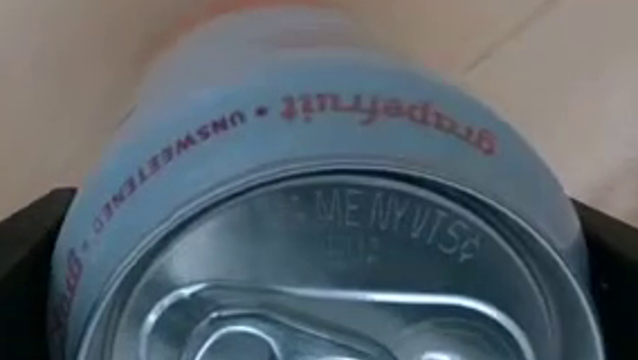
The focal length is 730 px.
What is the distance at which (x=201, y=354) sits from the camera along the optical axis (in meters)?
0.08

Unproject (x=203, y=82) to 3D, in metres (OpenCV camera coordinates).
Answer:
(-0.014, -0.012, 0.086)

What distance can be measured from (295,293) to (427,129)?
0.02 meters

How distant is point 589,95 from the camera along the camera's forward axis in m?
0.20

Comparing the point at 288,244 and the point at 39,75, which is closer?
the point at 288,244

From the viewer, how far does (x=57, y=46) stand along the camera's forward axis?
17.9 cm

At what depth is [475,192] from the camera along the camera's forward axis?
0.08 m

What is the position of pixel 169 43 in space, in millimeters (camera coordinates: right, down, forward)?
(-39, -35, 182)

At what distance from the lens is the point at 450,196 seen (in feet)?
0.25

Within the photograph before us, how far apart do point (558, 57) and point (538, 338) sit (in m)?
0.13

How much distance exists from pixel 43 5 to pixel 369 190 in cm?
13.2

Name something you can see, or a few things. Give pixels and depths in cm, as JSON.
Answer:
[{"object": "silver-and-pink grapefruit can", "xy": [333, 343], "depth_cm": 7.9}]

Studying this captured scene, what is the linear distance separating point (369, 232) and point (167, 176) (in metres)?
0.02

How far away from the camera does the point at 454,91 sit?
86 mm

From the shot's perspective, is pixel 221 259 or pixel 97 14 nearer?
pixel 221 259

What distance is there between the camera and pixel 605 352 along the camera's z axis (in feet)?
0.29

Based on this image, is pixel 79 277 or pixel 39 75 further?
pixel 39 75

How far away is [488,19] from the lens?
192mm
